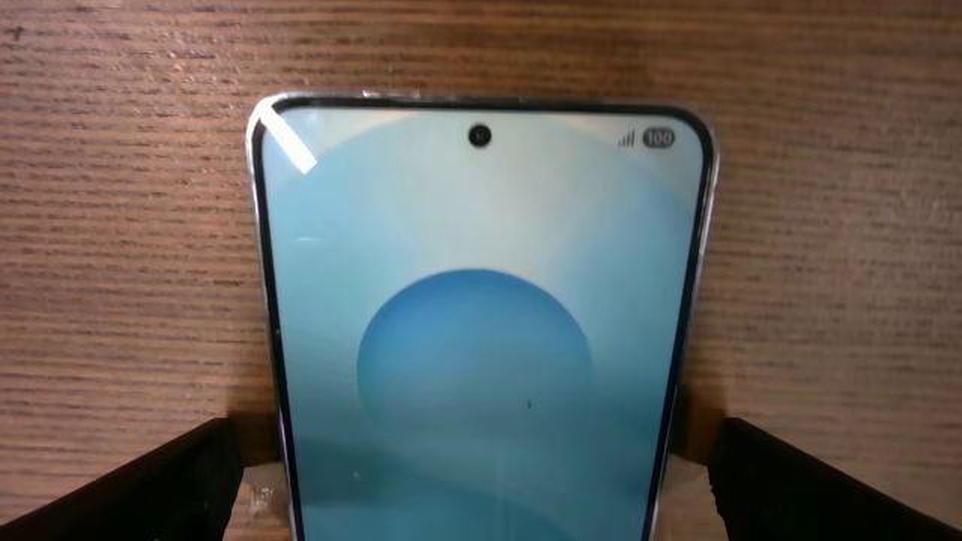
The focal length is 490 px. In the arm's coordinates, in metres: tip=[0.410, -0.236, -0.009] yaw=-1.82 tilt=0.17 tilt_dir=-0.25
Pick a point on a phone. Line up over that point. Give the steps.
Phone: pixel (483, 226)
Going straight down, the gripper lands at: (476, 445)
Offset right in the image ≈ 0.000 m
Offset up in the image ≈ 0.044 m
Image right, in the arm's axes = (cos(yaw), sin(yaw)) = (cos(-1.82), sin(-1.82)) = (-0.247, -0.969)
Image up, in the arm's axes = (-sin(yaw), cos(yaw)) = (0.969, -0.247)
Move = offset right × image right + offset up × image up = 0.000 × (-0.247, -0.969) + 0.044 × (0.969, -0.247) = (0.043, -0.011) m
New position = tip + move = (0.410, -0.236) + (0.043, -0.011) = (0.453, -0.247) m
Length of the move = √(0.043² + (-0.011)²) = 0.044 m
Lined up before moving (within 0.02 m)? 0.044 ≥ 0.02, so no
